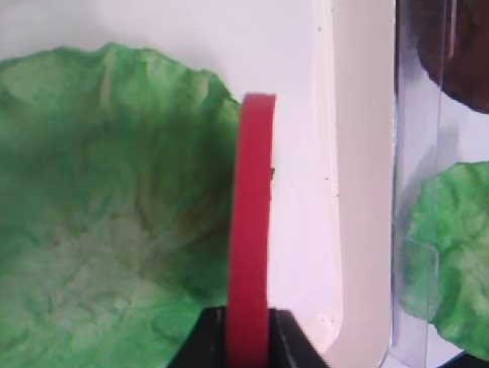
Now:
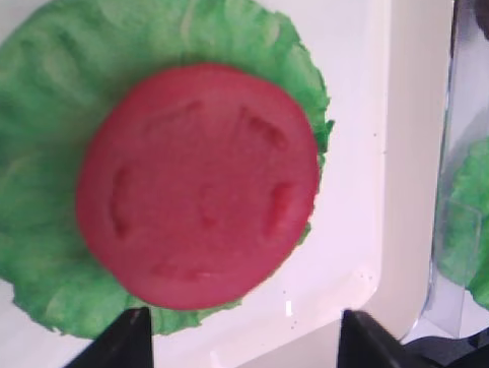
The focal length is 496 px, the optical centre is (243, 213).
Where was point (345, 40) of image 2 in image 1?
[286, 88]
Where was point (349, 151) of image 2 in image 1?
[300, 197]
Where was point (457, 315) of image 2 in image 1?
[422, 349]
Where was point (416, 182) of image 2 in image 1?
[371, 223]
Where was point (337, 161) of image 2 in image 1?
[288, 208]
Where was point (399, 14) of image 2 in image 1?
[340, 59]
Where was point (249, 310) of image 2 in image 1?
hidden
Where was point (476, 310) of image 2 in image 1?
[443, 339]
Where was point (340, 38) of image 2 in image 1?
[281, 87]
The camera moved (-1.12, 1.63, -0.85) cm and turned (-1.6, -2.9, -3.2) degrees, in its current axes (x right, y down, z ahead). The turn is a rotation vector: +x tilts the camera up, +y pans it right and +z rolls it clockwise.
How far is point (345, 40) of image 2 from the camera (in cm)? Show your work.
Match in image 1: (286, 88)
Lens distortion: small
With the camera's turn undone = (286, 88) rotated by (1.6, 2.9, 3.2) degrees = (319, 76)
Shift in y = 76 - 40 = 36 px
Pixels from centre = 76 - 213 = -137 px
Depth = (focal length × move down - pixels from centre × move ahead) / shift = (496 × 1.63 - (-137) × (-0.85)) / 36 = (808.48 - 116.45) / 36 = 692.03 / 36 = 19.2 cm
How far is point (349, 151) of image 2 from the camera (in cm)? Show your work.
Match in image 1: (300, 197)
Lens distortion: small
With the camera's turn undone = (300, 197) rotated by (1.6, 2.9, 3.2) degrees = (327, 187)
Shift in y = 187 - 151 = 36 px
Pixels from centre = 187 - 213 = -26 px
Depth = (focal length × move down - pixels from centre × move ahead) / shift = (496 × 1.63 - (-26) × (-0.85)) / 36 = (808.48 - 22.1) / 36 = 786.38 / 36 = 21.8 cm
